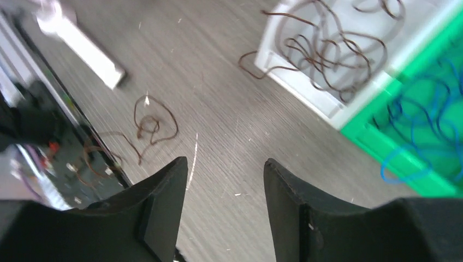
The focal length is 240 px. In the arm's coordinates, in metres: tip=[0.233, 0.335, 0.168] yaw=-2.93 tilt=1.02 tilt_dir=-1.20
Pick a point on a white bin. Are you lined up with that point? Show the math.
White bin: at (420, 35)
Spot straight below the gripper: (256, 163)
Offset right in the picture ~ 0.147 m
Offset up in the picture ~ 0.101 m
Picture right, in the arm's axes = (cos(yaw), sin(yaw)) = (cos(-2.93), sin(-2.93)) = (-0.978, -0.210)
Picture up, in the arm's axes = (-sin(yaw), cos(yaw)) = (0.210, -0.978)
Move = offset right * picture right + offset up * picture up = 0.147 * (-0.978, -0.210) + 0.101 * (0.210, -0.978) = (-0.123, -0.130) m
New position = tip + move = (0.233, 0.335) + (-0.123, -0.130) = (0.110, 0.205) m
Distance to move = sqrt((-0.123)**2 + (-0.130)**2) = 0.179 m
Lined up (within 0.02 m)? 0.179 >= 0.02, so no
